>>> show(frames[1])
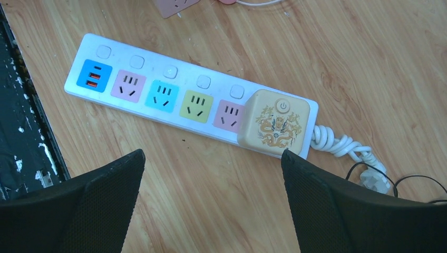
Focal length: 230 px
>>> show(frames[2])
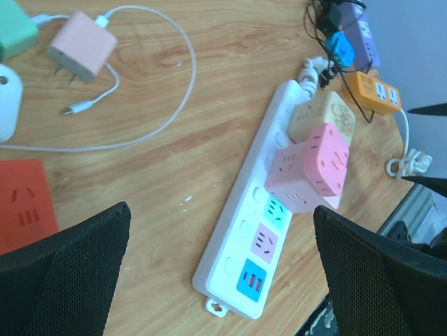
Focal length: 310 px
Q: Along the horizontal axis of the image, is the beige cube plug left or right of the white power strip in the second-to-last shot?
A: right
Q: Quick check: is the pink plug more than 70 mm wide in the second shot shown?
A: yes
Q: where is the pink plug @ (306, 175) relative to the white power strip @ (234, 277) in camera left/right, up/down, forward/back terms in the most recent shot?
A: right: 70 mm / up: 99 mm / back: 6 mm
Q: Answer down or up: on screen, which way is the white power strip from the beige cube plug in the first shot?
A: up
